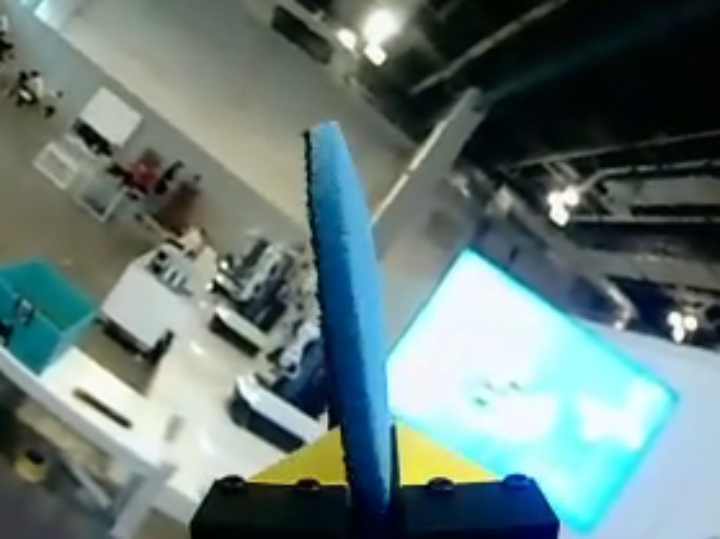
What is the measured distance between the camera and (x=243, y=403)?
13.076ft

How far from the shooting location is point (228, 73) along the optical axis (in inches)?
317.60

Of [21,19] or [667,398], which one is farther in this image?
[21,19]

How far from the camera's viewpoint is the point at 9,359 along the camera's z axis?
4.142 ft

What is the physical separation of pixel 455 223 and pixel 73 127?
6.153m

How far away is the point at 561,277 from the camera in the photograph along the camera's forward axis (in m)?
8.661

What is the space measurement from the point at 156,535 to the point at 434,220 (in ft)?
22.269

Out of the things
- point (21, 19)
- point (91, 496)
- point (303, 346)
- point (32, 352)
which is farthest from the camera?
point (21, 19)

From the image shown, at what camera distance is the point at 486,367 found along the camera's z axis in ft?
6.131

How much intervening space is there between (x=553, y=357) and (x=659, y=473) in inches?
56.98

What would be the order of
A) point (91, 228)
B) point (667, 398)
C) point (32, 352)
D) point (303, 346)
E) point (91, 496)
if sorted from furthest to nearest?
point (91, 228) > point (303, 346) > point (667, 398) > point (91, 496) > point (32, 352)

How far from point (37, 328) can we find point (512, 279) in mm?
1550

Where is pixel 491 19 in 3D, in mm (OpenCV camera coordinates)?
(1570, -2968, 5897)

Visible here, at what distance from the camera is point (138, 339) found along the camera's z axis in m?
3.837

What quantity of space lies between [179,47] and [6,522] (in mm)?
8519

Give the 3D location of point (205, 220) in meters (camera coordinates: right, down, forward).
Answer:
(-2.242, -0.682, 7.671)

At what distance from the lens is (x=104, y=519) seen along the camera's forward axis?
4.906 ft

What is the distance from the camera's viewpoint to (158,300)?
3.882m

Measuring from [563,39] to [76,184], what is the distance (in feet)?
21.592

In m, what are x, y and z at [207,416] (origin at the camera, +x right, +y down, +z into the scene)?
(-1.076, 1.056, 3.685)

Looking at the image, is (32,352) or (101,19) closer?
(32,352)

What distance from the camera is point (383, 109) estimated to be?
8.475 m
